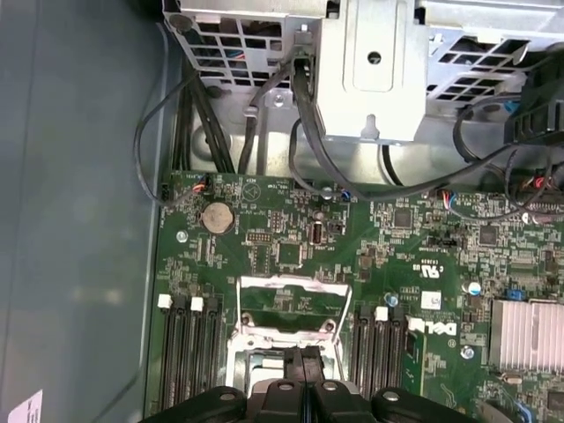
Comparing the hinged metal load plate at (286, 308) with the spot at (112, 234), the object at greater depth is the hinged metal load plate at (286, 308).
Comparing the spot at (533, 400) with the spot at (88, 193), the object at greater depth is the spot at (533, 400).
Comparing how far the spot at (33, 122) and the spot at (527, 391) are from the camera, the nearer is the spot at (33, 122).
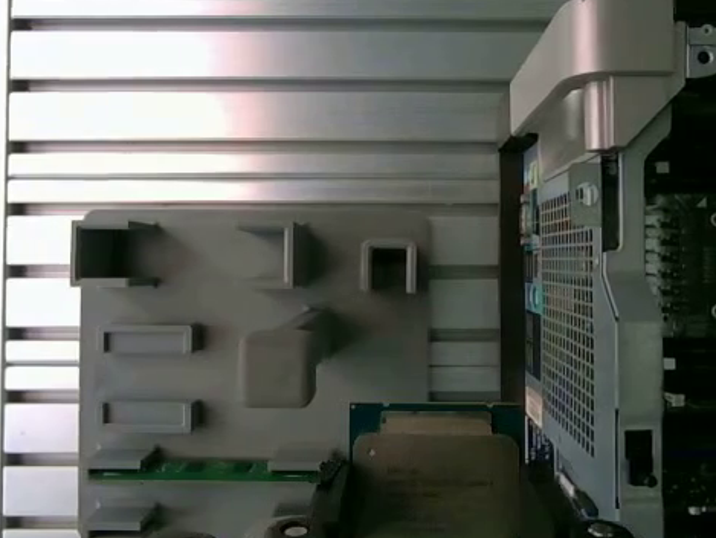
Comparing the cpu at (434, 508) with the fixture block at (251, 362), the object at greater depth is the fixture block.
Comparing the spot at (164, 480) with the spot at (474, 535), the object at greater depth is the spot at (164, 480).
